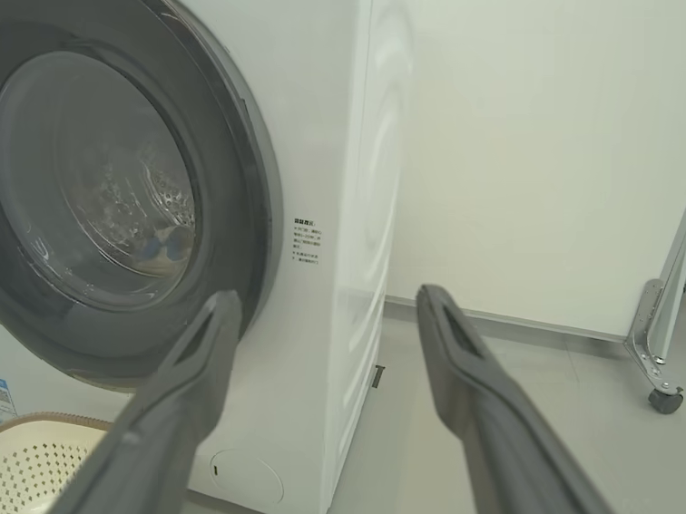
Distance (the surface at x=673, y=35, the surface at x=504, y=284): 23.7 in
deeper of the surface at x=71, y=182 and the surface at x=673, y=35: the surface at x=673, y=35
lens-to-surface at x=102, y=370 distance: 21.3 in
